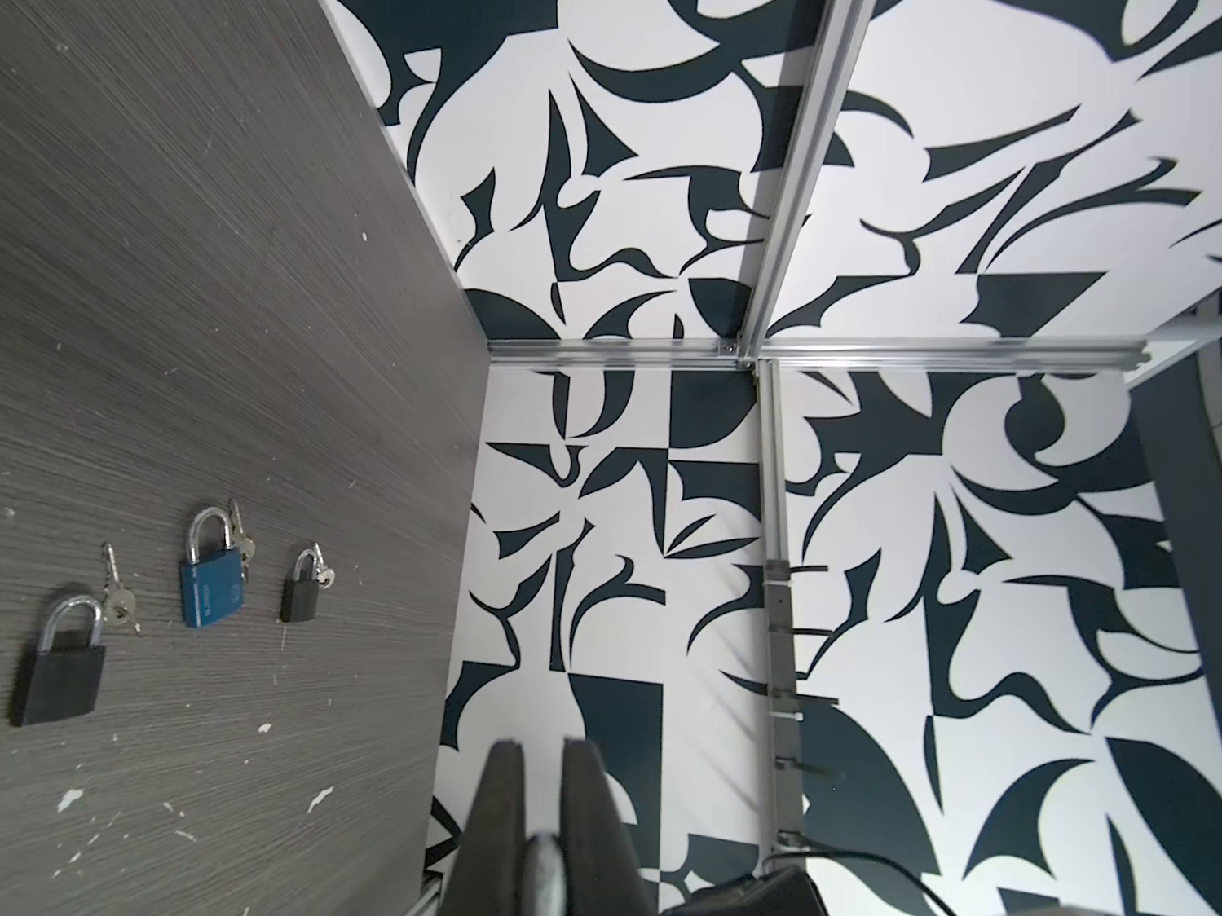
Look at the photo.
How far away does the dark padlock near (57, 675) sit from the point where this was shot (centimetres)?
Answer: 24.1
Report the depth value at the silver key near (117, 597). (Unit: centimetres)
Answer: 27.7
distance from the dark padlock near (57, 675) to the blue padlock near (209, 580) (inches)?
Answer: 3.4
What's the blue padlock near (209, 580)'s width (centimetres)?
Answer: 3.4
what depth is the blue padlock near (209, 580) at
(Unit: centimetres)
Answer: 32.1
